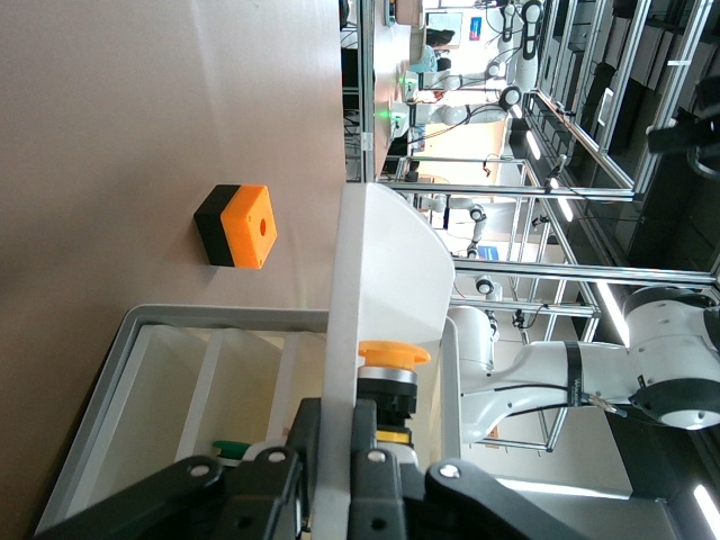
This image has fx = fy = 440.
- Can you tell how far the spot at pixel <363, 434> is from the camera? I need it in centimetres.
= 13.4
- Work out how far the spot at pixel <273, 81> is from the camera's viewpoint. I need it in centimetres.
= 71.0
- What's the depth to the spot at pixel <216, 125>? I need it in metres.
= 0.531
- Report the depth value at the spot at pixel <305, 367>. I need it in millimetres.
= 391
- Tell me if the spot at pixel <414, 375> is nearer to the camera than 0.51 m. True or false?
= true
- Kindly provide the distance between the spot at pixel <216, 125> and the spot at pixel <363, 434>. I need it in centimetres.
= 49.4
